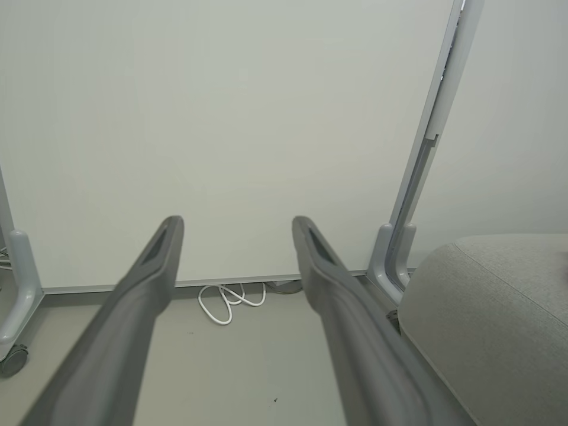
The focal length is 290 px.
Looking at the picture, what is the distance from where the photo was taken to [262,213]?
754mm

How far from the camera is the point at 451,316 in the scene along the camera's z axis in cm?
56.4

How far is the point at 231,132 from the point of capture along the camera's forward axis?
640 mm

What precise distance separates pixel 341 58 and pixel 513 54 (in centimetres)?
46.1

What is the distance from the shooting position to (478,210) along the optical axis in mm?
971

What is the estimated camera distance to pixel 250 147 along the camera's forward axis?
2.189ft

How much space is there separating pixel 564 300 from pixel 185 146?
702mm

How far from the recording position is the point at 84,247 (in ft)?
2.130

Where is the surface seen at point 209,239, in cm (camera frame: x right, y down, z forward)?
(-19.3, 6.9, 74.1)

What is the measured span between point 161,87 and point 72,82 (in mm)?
170

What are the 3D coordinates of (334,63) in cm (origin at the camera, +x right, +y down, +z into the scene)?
(11.1, -33.1, 64.2)

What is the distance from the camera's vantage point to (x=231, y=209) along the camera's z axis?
0.722 m

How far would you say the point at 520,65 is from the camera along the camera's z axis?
771 mm

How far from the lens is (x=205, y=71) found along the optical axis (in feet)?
1.868

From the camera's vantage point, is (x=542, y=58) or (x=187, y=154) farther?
(x=542, y=58)

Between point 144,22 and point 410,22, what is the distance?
566 millimetres

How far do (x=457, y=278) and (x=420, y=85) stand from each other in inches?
18.10

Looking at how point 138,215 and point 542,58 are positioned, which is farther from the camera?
point 542,58

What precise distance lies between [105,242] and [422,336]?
737 millimetres

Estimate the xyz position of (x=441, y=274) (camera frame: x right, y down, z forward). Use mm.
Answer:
(306, 119, 606)

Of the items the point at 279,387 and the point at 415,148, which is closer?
the point at 279,387
